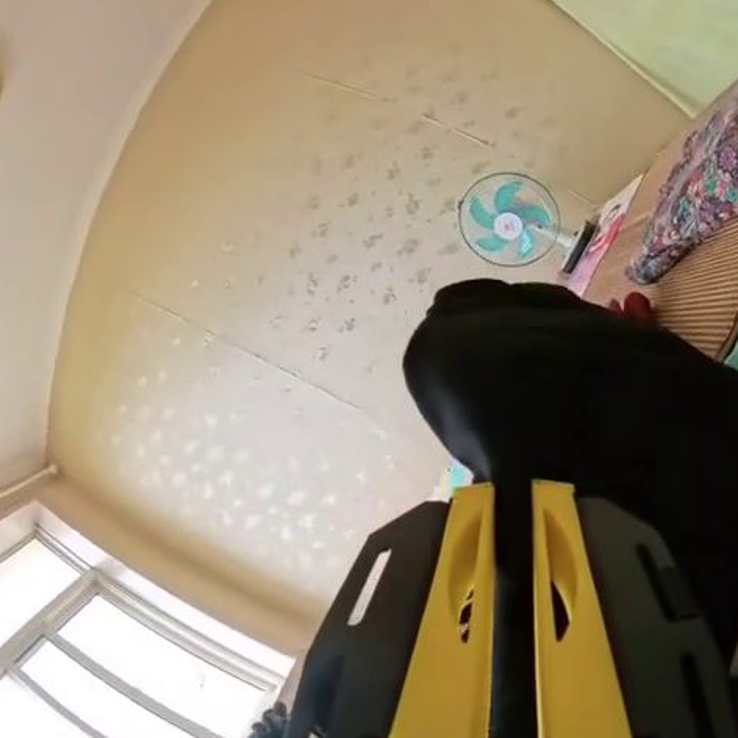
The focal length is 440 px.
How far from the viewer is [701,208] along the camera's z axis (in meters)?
0.49

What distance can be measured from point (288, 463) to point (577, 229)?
178.9 centimetres

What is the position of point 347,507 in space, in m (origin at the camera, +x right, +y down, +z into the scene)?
(-0.131, 0.717, 2.282)

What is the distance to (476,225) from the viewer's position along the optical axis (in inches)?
72.24

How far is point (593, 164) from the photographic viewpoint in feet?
5.72

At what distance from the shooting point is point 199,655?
2.22m

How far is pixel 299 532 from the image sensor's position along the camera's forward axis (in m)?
2.38

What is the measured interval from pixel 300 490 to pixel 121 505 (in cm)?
126.1

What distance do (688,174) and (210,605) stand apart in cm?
292.7

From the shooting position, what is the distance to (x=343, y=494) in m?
2.27

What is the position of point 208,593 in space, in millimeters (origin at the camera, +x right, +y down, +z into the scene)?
(-1086, 1297, 2492)

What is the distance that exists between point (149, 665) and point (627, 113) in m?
3.70

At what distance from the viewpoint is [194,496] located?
2456 millimetres

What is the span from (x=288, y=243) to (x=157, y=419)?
1.19 m

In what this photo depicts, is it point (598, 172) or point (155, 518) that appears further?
point (155, 518)

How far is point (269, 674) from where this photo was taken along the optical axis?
220.5 centimetres

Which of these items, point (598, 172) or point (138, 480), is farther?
point (138, 480)

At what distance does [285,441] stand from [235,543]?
76.2cm

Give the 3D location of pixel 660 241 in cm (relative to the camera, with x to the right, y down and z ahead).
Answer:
(43.3, -23.0, 58.8)

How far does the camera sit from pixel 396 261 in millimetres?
2031
